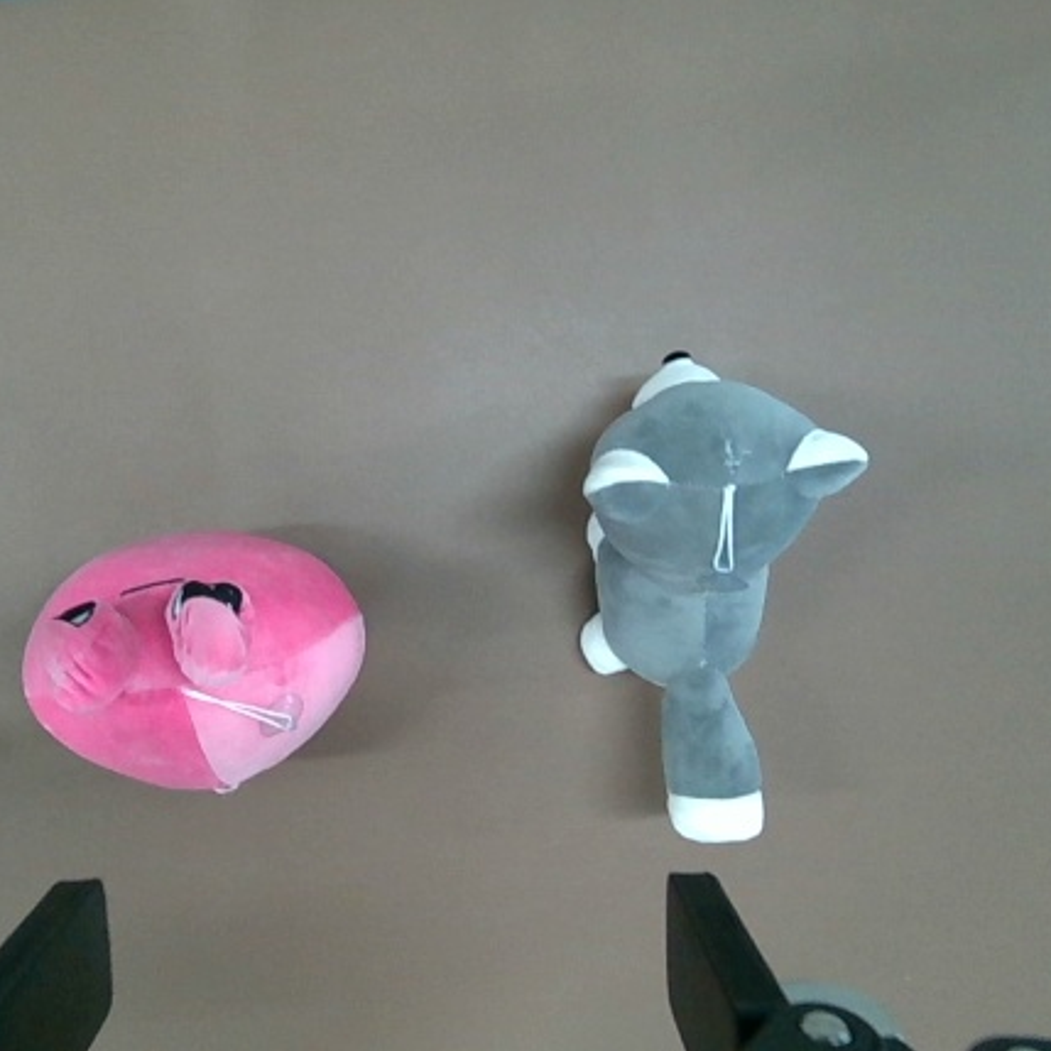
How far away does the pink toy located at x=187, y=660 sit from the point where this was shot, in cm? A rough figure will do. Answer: 43
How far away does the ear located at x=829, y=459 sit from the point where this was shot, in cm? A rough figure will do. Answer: 46
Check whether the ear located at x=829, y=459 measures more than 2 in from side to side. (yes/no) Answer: no
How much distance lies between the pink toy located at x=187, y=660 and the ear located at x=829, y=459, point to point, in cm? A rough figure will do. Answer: 32
